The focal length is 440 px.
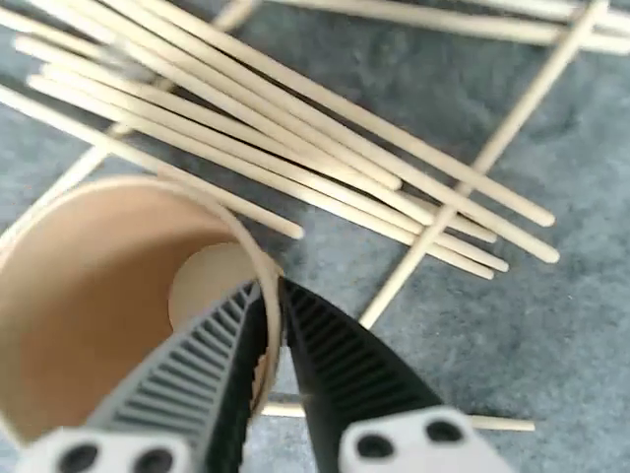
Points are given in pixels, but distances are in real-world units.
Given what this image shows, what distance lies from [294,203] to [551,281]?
0.111 meters

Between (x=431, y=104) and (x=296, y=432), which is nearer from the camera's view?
(x=431, y=104)

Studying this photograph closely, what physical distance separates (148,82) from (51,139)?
0.046 meters

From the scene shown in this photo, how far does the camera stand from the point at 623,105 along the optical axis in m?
0.161

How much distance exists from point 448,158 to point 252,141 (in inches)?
2.94

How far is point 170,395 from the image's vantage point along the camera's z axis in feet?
0.283

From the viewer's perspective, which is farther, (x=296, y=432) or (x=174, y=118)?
(x=296, y=432)

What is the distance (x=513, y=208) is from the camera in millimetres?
171

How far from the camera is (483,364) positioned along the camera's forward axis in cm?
20.1

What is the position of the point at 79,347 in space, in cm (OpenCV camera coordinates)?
(-7.7, 3.6, 14.7)

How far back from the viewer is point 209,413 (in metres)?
0.083

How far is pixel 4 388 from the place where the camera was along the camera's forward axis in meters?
0.120

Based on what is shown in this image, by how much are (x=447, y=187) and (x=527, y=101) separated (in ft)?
0.135

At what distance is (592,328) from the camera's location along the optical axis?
0.192 meters

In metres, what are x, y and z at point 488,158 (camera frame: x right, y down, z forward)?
(0.066, -0.031, 0.169)

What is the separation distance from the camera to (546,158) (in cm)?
16.9

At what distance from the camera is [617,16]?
150 millimetres

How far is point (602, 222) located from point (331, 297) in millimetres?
112

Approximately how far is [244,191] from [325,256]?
0.043 metres

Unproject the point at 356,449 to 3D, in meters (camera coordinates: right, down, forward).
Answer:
(0.007, 0.034, 0.072)
